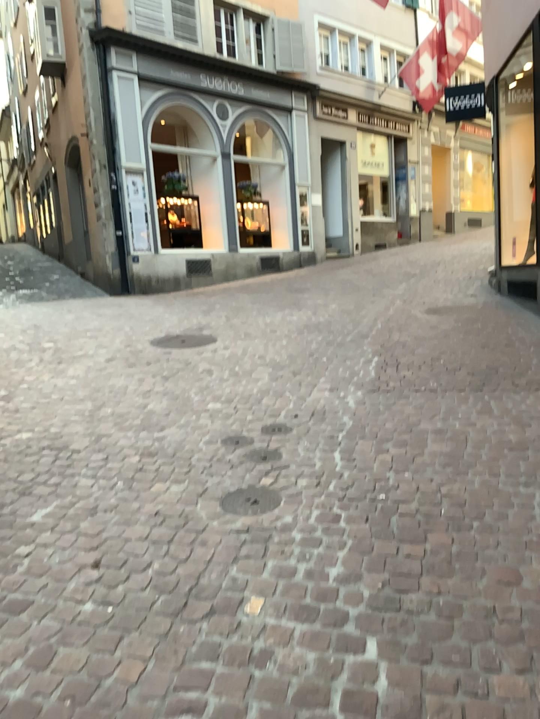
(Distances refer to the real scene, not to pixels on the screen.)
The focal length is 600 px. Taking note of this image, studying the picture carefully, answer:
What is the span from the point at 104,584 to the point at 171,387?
2537 millimetres

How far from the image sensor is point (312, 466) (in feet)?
10.3

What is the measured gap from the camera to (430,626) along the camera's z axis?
6.16 ft

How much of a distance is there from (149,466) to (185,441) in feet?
1.27

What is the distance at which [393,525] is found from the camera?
98.0 inches

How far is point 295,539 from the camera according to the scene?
95.8 inches

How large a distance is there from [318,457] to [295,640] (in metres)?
1.45

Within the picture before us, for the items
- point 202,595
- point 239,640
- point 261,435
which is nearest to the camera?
point 239,640

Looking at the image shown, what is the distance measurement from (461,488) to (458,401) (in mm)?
1283

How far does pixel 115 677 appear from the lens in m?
1.75

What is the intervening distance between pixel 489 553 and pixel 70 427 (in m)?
2.67

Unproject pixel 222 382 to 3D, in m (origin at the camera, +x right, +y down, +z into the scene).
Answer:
(-0.37, 0.24, 4.80)

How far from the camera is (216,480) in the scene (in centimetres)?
304

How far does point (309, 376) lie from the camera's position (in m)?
4.85

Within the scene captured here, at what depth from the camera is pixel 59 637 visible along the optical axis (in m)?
1.93

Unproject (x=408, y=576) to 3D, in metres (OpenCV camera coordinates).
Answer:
(0.49, 0.80, 2.14)

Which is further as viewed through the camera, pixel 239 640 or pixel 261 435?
pixel 261 435

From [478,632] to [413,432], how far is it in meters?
1.70

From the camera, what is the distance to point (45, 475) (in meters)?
3.17

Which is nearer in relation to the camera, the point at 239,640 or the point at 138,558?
the point at 239,640

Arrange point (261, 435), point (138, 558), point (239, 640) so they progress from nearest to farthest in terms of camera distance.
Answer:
point (239, 640)
point (138, 558)
point (261, 435)

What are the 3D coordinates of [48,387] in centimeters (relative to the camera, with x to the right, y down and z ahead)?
(-175, 29, 475)
